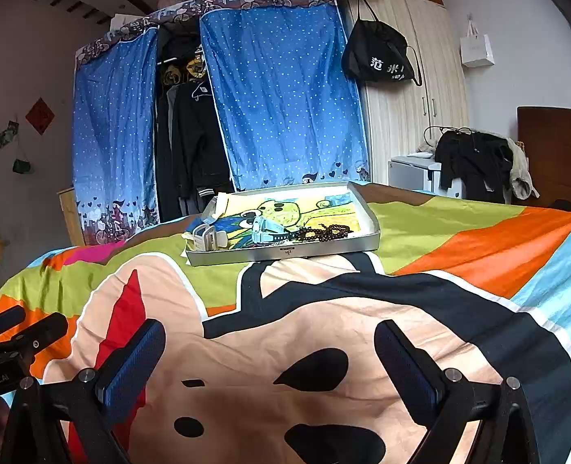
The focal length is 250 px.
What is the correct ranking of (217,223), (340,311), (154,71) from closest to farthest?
(340,311) < (217,223) < (154,71)

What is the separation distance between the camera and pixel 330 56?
38.12 inches

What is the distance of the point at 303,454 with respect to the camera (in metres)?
0.154

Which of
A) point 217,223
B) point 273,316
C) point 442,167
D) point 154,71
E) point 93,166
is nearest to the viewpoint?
point 273,316

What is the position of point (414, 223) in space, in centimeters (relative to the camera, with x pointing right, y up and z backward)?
(26.5, 2.2, -46.8)

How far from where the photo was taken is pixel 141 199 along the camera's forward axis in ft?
3.723

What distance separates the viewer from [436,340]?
0.245 meters

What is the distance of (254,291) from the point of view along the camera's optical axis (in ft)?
1.305

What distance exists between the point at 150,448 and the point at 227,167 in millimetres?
1253

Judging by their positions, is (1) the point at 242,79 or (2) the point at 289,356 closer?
(2) the point at 289,356

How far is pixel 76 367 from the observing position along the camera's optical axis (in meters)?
0.259

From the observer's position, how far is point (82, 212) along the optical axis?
114.1 centimetres

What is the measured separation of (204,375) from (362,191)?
58.1 cm

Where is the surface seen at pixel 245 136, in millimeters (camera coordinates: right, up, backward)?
(-184, 452, -1111)

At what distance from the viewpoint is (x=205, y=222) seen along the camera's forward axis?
53.9 cm

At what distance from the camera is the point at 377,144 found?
45.71 inches

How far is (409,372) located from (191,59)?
1434 millimetres

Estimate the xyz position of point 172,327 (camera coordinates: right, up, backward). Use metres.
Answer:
(-0.183, -0.153, -0.357)

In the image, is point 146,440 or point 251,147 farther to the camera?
point 251,147

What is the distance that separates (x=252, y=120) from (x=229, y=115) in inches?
4.27

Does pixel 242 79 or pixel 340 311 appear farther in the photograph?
pixel 242 79

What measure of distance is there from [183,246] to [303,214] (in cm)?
27.3

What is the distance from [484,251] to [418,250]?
4.83 inches
